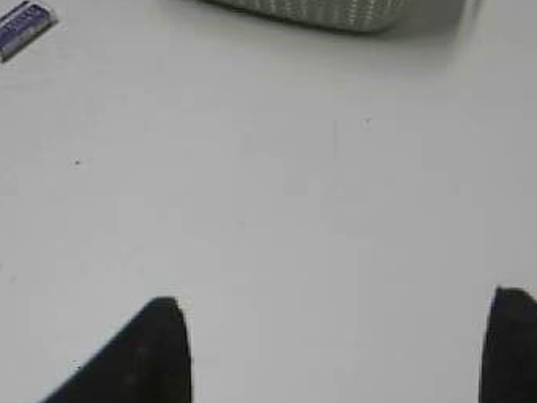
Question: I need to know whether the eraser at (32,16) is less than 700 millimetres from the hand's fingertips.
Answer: yes

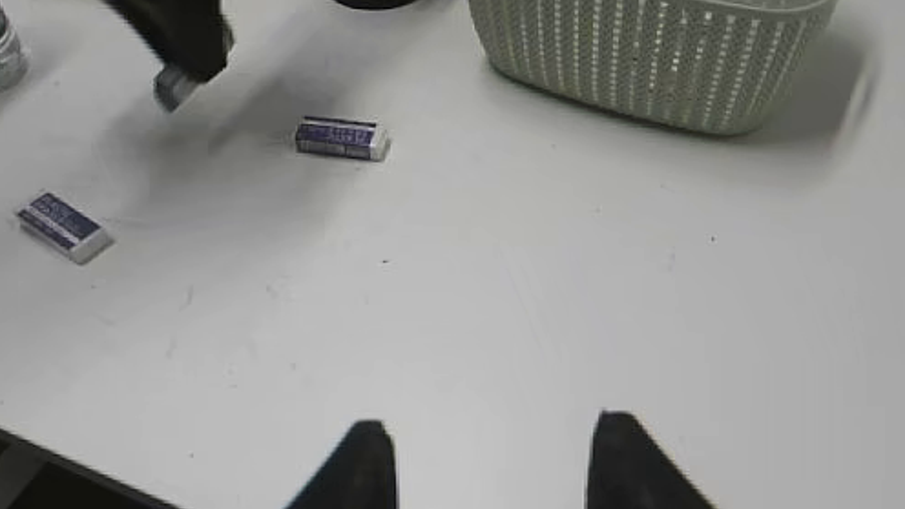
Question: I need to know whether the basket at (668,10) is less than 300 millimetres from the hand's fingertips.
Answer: no

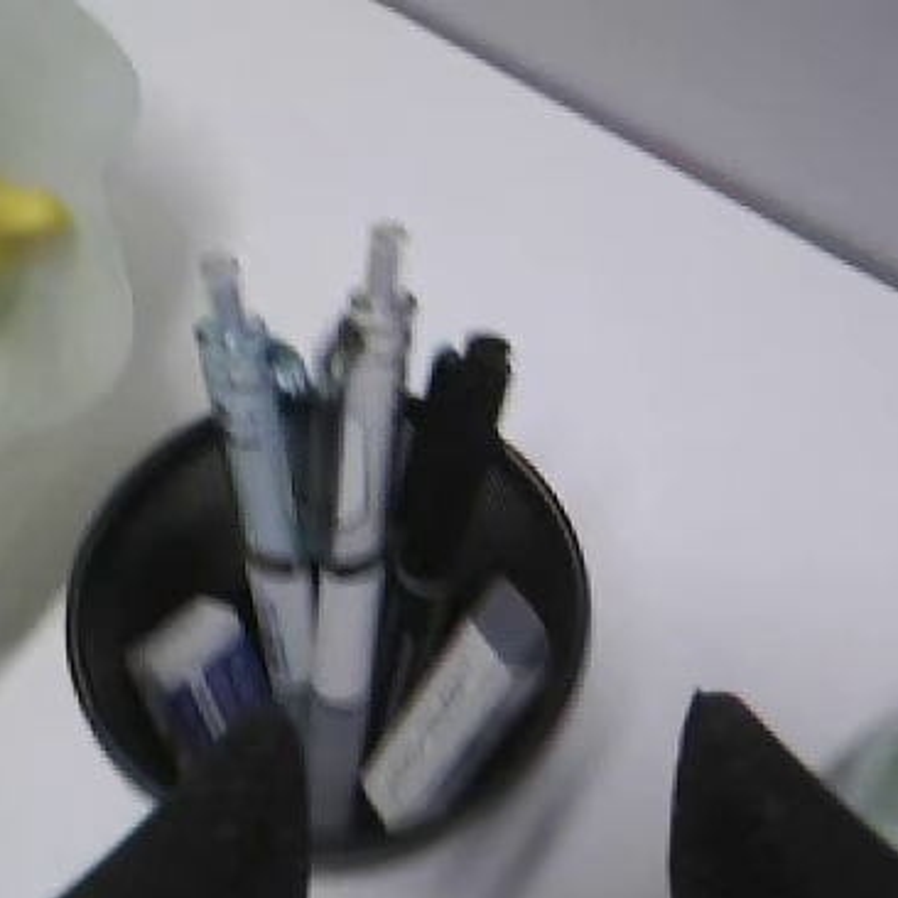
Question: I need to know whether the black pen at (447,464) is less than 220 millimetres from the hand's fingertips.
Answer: yes

